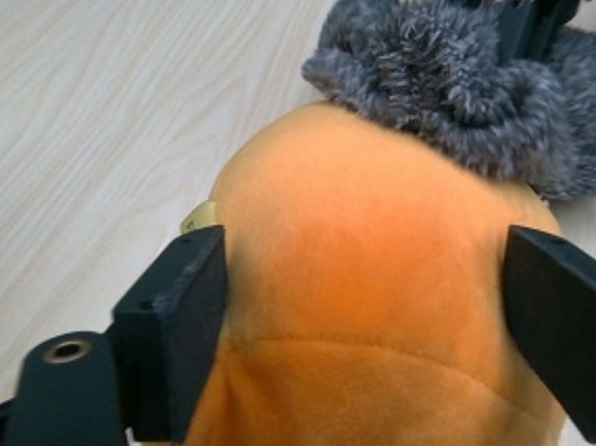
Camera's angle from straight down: 37°
